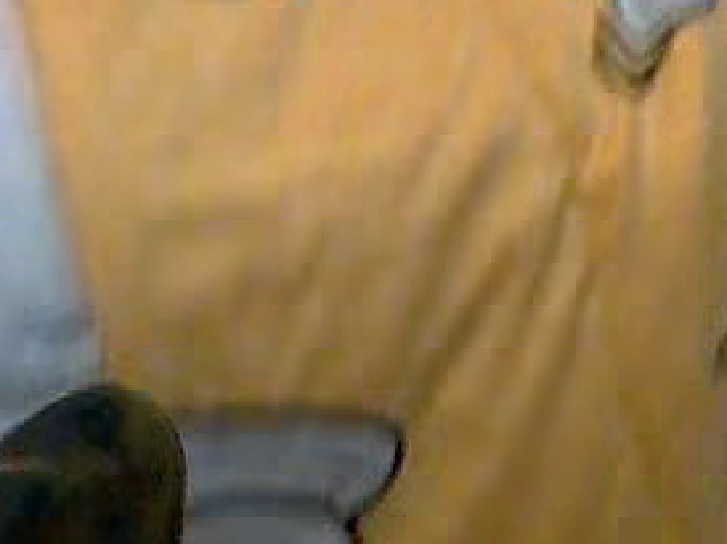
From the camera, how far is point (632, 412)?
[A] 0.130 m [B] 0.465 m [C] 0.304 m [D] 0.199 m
B
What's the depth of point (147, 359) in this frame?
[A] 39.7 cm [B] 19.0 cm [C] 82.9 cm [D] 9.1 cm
A
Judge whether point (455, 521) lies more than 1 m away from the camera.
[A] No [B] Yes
A
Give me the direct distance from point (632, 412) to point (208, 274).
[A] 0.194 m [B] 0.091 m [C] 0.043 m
A
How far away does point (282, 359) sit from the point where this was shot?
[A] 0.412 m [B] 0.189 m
A
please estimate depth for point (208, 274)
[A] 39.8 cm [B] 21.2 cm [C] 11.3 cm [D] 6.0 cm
A
